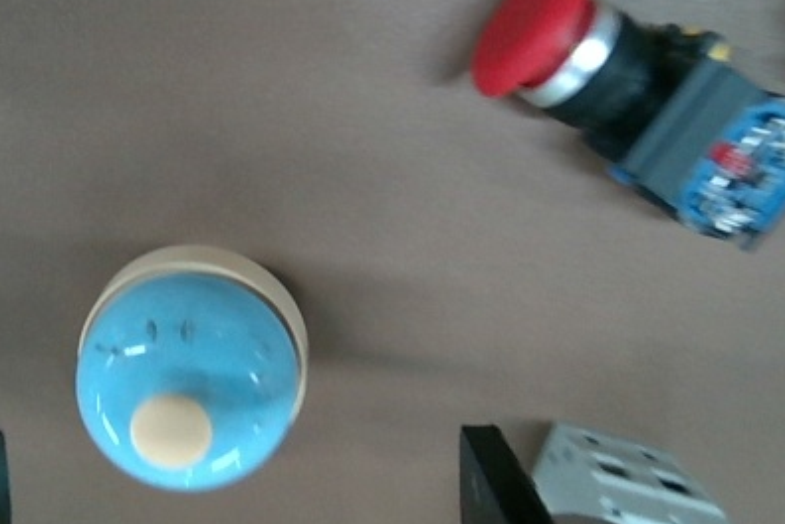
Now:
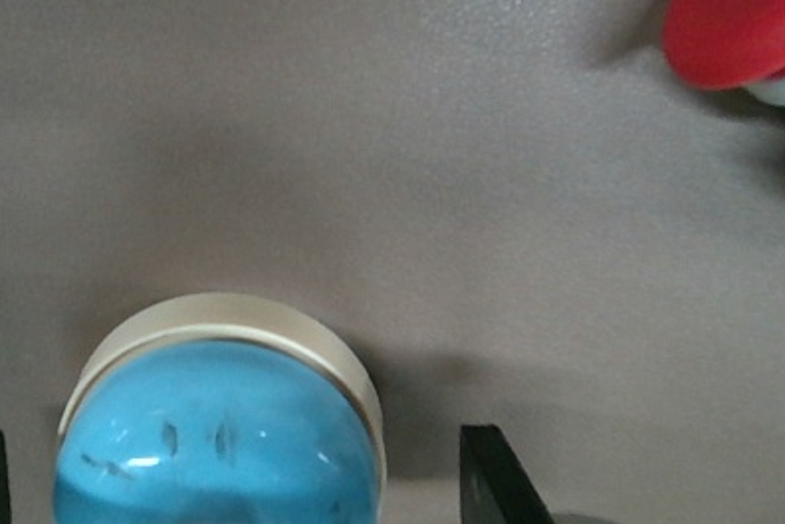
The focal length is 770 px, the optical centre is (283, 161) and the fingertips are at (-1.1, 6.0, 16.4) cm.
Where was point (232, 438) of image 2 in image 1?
[193, 332]
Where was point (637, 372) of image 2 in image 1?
[483, 293]
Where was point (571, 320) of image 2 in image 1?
[434, 257]
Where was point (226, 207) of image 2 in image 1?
[193, 183]
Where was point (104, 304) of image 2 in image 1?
[111, 254]
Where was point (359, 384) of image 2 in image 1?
[283, 302]
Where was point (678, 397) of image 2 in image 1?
[514, 313]
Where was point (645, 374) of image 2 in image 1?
[488, 295]
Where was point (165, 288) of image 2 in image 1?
[153, 241]
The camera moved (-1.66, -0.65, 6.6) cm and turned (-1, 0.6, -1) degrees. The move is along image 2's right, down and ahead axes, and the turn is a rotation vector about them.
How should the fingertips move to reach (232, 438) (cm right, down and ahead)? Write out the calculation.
In image 1: (193, 332)
Lens distortion: small
Corrected for the turn = (193, 332) rotated by (1, -0.6, 1) degrees = (182, 317)
Parallax in y = 317 - 438 = -121 px
Pixels from centre = 317 - 161 = 156 px
Depth = (focal length × move down - pixels from centre × move ahead) / parallax = (770 × (-0.65) - 156 × 6.6) / (-121) = (-500.5 - 1029.6) / (-121) = -1530.1 / (-121) = 12.6 cm
Right of the camera = (x - centre x) × depth / focal length = (232 - 283) × 12.6 / 770 = -0.8 cm
Down from the camera = (y - centre y) × depth / focal length = (438 - 161) × 12.6 / 770 = 4.5 cm
From the fingertips = (right, down, depth) - fingertips = (-0.8, 4.5, 12.6) - (-1.1, 6.0, 16.4) = (0.3, -1.5, -3.8) cm
Between the fingers? no
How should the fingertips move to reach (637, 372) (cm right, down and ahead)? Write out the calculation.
In image 1: (483, 293)
Lens distortion: small
Corrected for the turn = (483, 293) rotated by (1, -0.6, 1) degrees = (472, 282)
Parallax in x = 472 - 637 = -165 px
Pixels from centre = 472 - 283 = 189 px
Depth = (focal length × move right - pixels from centre × move ahead) / parallax = (770 × (-1.66) - 189 × 6.6) / (-165) = (-1278.2 - 1247.4) / (-165) = -2525.6 / (-165) = 15.3 cm
Right of the camera = (x - centre x) × depth / focal length = (637 - 283) × 15.3 / 770 = 7.0 cm
Down from the camera = (y - centre y) × depth / focal length = (372 - 161) × 15.3 / 770 = 4.2 cm
From the fingertips = (right, down, depth) - fingertips = (7.0, 4.2, 15.3) - (-1.1, 6.0, 16.4) = (8.1, -1.8, -1.1) cm
Between the fingers? no
